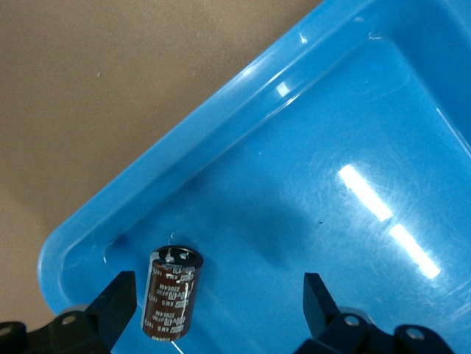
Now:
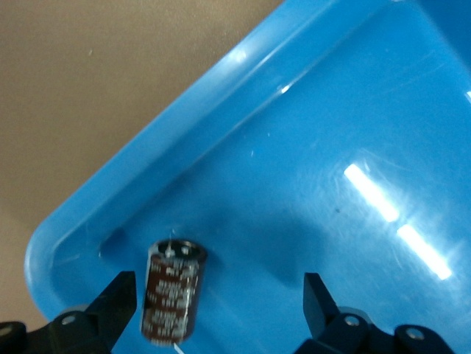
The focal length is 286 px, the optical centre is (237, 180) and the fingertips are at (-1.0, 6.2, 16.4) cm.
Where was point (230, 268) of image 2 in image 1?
[224, 271]
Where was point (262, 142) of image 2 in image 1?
[265, 150]
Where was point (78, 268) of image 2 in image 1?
[85, 270]
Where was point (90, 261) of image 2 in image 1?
[96, 264]
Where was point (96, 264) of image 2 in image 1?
[101, 267]
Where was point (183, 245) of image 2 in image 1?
[181, 251]
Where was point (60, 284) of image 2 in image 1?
[69, 285]
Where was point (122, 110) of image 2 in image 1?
[127, 128]
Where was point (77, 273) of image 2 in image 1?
[84, 276]
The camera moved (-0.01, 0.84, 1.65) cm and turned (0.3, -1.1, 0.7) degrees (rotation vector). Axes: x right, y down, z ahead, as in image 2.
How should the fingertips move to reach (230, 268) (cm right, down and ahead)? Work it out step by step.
Match in image 1: (224, 271)
Lens distortion: small
Without the rotation = (224, 271) rotated by (-0.3, 1.1, -0.7) degrees = (231, 273)
Disparity in y = 273 - 268 = 5 px, too small to triangulate
Depth by eye ≈ 16.3 cm
Right of the camera = (x - centre x) · depth / focal length = (230 - 237) · 16.3 / 286 = -0.4 cm
Down from the camera = (y - centre y) · depth / focal length = (268 - 180) · 16.3 / 286 = 5.0 cm
Offset = (right, down, depth) - fingertips = (-0.4, 5.0, 16.3) - (-1.0, 6.2, 16.4) = (0.6, -1.2, -0.1) cm
Between the fingers? maybe
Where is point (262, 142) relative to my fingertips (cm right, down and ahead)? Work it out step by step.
Match in image 1: (265, 150)
Lens distortion: small
Without the rotation = (265, 150) rotated by (-0.3, 1.1, -0.7) degrees = (270, 151)
Disparity in y = 151 - 142 = 9 px, too small to triangulate
Depth by eye ≈ 14.9 cm
Right of the camera = (x - centre x) · depth / focal length = (262 - 237) · 14.9 / 286 = 1.3 cm
Down from the camera = (y - centre y) · depth / focal length = (142 - 180) · 14.9 / 286 = -2.0 cm
Offset = (right, down, depth) - fingertips = (1.3, -2.0, 14.9) - (-1.0, 6.2, 16.4) = (2.3, -8.2, -1.5) cm
Between the fingers? no
